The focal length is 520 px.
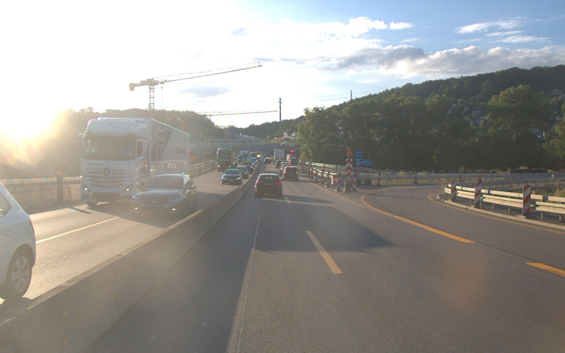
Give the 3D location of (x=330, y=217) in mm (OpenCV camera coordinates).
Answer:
(1733, 1429, 18885)

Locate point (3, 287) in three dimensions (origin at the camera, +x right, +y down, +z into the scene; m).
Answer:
(-3.17, 1.20, 5.89)

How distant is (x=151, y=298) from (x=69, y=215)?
13527mm

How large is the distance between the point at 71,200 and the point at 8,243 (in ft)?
72.3

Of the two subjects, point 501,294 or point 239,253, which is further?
point 239,253

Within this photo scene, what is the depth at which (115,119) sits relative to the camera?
2592 centimetres

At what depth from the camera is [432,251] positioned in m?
11.0

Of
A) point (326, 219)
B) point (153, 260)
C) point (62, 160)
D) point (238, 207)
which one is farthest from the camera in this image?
point (62, 160)

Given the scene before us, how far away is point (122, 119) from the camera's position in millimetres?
25806

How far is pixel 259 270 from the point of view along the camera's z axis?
8.46 meters

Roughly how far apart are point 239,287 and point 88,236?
689 centimetres

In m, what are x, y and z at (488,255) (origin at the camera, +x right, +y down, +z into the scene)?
(4.14, 1.51, 10.42)

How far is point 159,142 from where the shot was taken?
1076 inches

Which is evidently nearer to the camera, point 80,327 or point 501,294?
point 80,327

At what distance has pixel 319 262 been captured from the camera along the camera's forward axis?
30.6 ft

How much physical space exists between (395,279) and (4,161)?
3458 cm

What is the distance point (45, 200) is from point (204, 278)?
2506mm

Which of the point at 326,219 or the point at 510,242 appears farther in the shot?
the point at 326,219

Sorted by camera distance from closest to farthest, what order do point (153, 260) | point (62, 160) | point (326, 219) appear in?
point (153, 260) → point (326, 219) → point (62, 160)

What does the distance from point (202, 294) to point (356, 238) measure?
21.5 feet

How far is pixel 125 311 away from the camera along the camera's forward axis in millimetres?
5494

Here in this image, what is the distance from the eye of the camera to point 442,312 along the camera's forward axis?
5.99m

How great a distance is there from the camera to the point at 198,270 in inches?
335
